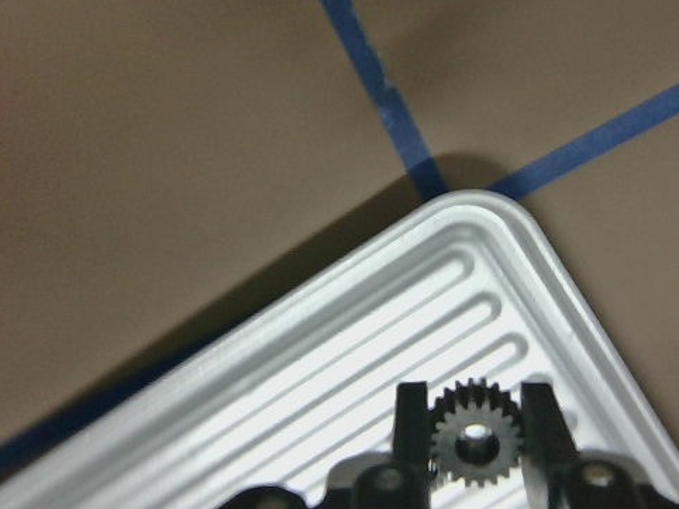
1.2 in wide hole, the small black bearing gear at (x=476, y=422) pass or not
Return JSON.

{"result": true}

